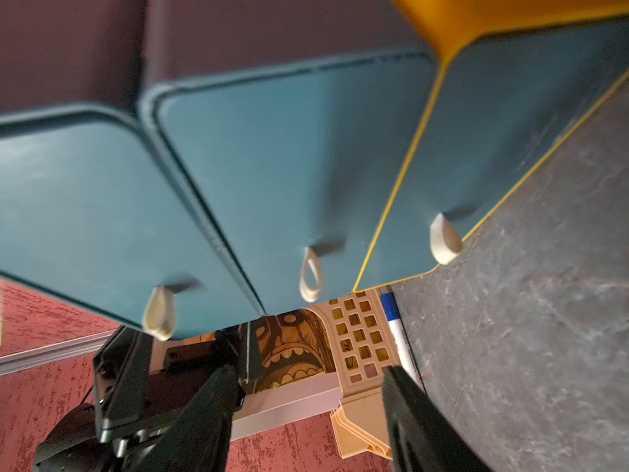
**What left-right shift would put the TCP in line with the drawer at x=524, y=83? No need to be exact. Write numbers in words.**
Seven centimetres to the right

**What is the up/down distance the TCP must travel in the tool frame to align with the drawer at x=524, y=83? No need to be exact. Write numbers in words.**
Nine centimetres up

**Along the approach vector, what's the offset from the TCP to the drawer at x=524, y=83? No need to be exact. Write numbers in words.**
Three centimetres

